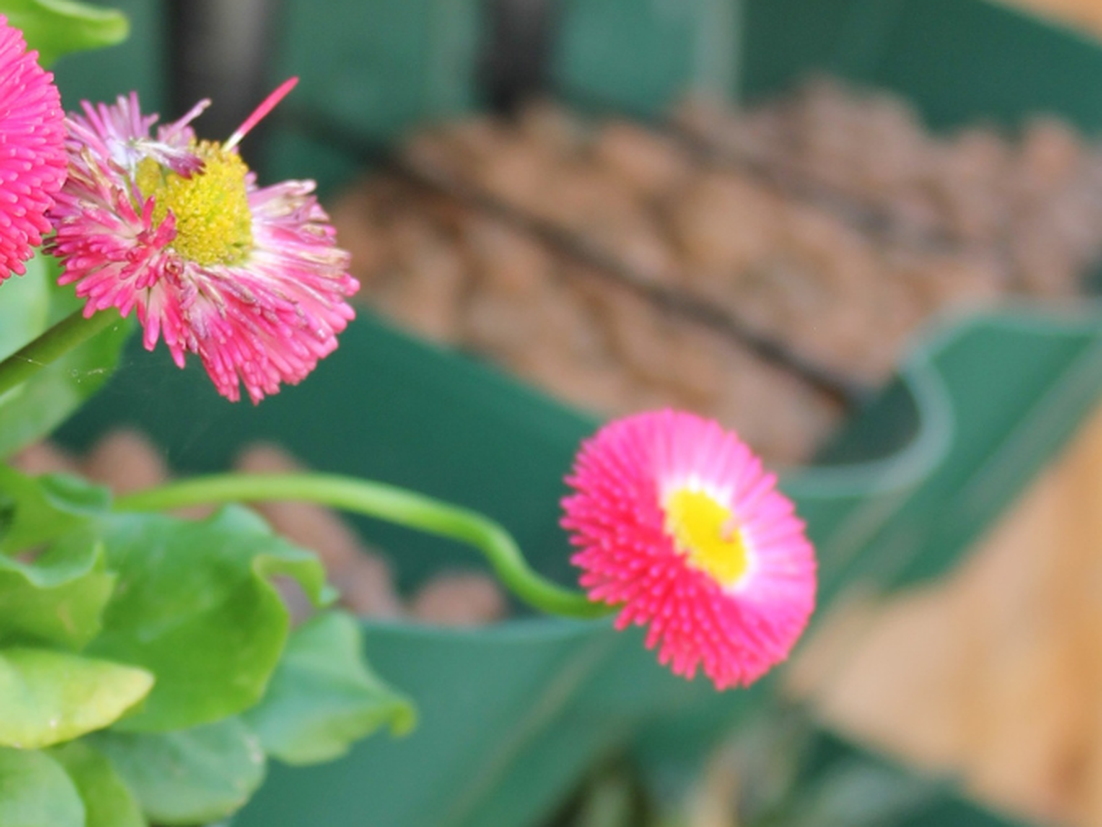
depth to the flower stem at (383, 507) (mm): 560
